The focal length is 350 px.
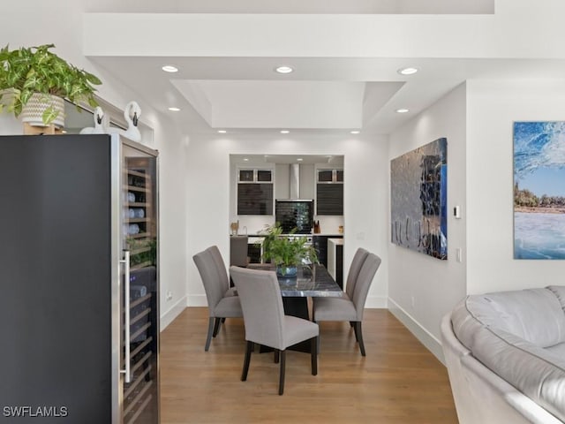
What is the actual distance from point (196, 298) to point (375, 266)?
10.0 feet

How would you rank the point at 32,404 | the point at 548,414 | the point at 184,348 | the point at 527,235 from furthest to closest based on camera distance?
the point at 184,348
the point at 527,235
the point at 32,404
the point at 548,414

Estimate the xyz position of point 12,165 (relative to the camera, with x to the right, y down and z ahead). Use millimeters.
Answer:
(-1228, -211, 1591)

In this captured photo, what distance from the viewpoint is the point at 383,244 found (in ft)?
17.6

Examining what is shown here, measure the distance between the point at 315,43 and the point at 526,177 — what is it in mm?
2076

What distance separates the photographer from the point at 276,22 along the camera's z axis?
8.30 feet

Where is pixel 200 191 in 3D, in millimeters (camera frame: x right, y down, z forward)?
(-1259, -320, 5383)

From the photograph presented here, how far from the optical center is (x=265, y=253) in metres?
3.89

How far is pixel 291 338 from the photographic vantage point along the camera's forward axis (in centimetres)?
289

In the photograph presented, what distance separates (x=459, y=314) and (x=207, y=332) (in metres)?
3.06

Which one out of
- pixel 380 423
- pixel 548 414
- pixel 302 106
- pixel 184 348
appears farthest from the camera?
pixel 302 106

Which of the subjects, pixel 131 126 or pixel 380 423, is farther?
pixel 380 423

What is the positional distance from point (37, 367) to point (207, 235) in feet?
12.4

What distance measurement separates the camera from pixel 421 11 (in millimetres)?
3256

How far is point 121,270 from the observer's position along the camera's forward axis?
5.26 ft

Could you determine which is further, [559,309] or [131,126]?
[559,309]

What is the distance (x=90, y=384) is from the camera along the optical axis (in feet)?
5.21

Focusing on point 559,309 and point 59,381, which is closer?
point 59,381

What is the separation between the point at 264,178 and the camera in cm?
809

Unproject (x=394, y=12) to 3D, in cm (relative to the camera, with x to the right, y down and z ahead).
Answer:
(118, -210, 369)

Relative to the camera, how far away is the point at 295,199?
320 inches

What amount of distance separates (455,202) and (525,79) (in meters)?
1.16

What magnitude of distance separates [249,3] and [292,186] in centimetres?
500
